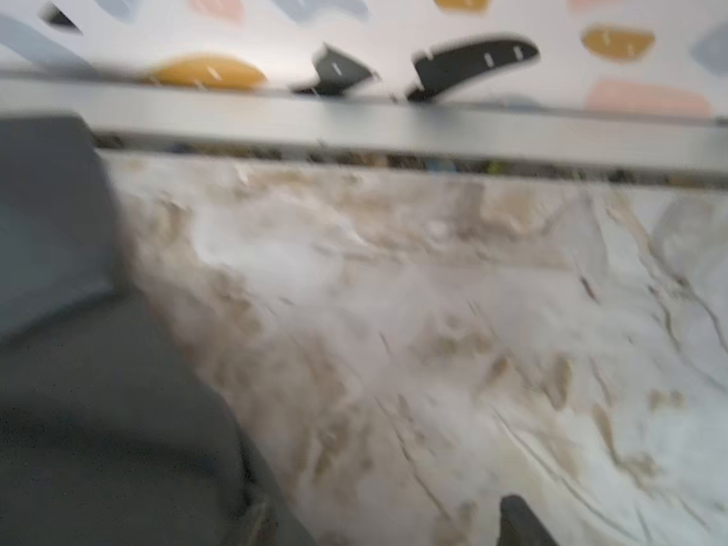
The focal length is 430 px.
How far does pixel [363, 473] lie from the point of view of this shot?
Answer: 14.5 cm
Next, the distance between pixel [42, 100] and pixel [214, 333].
Answer: 13.0 cm
How much distance lies between pixel [363, 473] and pixel [359, 34], point to point?
Answer: 14.8 cm
What's the z-distance of pixel [338, 205] from the camera?
Answer: 16.4 cm
So how far away from us is pixel [515, 141] in this picture?
Answer: 18.3 cm
